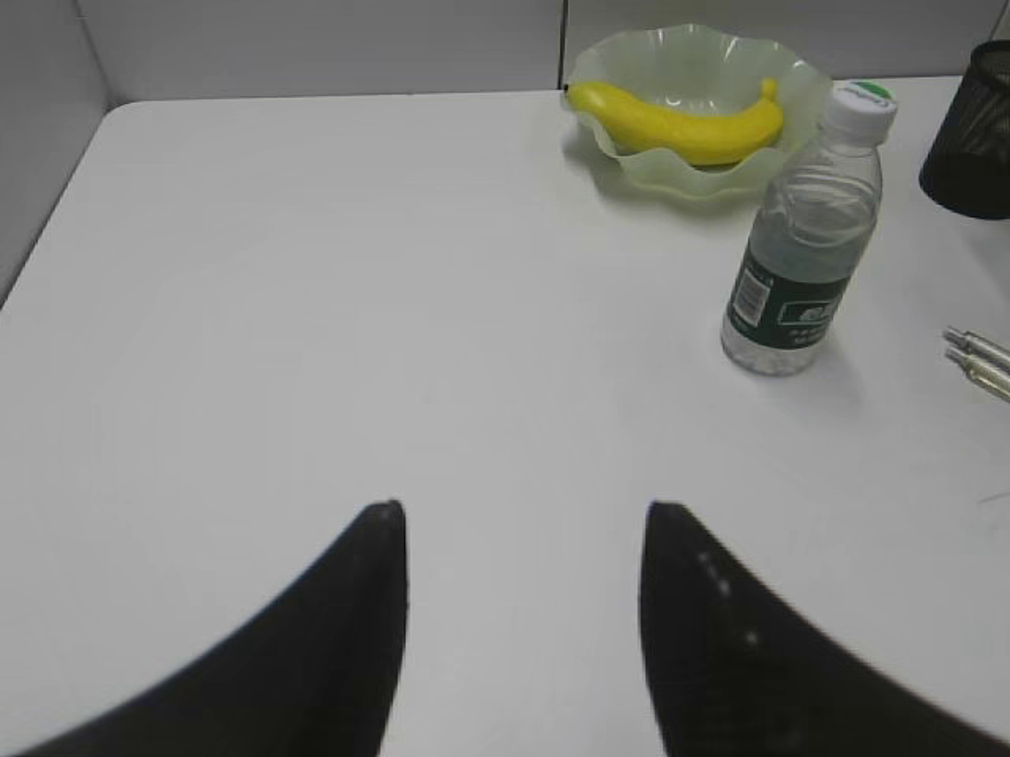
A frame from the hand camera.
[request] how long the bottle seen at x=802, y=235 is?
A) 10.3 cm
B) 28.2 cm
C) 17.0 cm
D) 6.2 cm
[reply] C) 17.0 cm
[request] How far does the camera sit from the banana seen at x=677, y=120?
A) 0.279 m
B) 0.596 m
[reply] B) 0.596 m
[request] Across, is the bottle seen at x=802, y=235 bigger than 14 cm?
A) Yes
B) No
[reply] B) No
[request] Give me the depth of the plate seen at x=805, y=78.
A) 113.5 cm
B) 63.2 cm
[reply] B) 63.2 cm
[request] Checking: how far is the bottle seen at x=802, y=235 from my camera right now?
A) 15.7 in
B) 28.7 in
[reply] A) 15.7 in
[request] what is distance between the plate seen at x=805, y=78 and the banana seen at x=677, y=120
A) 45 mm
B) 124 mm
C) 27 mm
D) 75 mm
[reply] B) 124 mm
